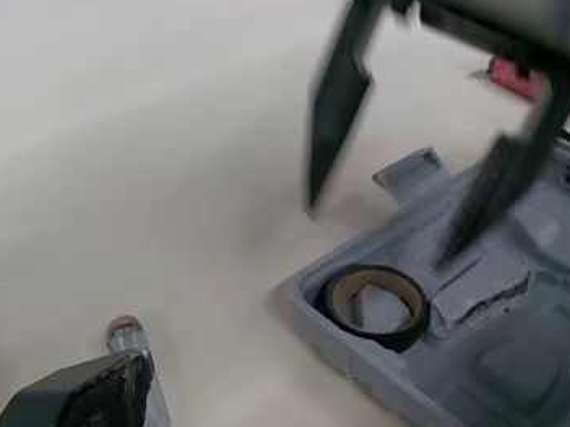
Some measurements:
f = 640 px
The tape roll at column 345, row 288 less wide than 2.4 cm? (Y/N) -> N.
Tell me how far into the scene the tape roll at column 345, row 288 sits, measured from the camera. -> About 25.3 cm.
